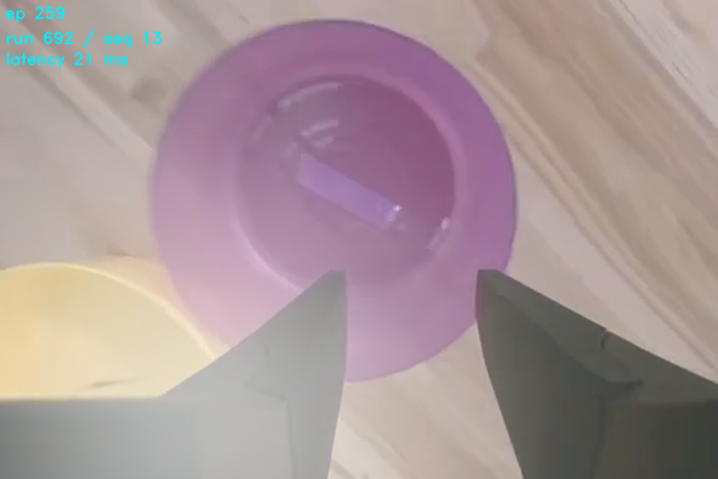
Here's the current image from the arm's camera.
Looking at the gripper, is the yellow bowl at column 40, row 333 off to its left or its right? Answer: left
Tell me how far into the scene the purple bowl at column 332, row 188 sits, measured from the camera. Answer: approximately 206 millimetres
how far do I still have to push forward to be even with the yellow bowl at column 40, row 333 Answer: approximately 85 millimetres
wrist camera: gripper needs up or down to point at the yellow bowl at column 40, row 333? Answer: down
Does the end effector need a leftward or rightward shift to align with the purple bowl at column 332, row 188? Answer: left
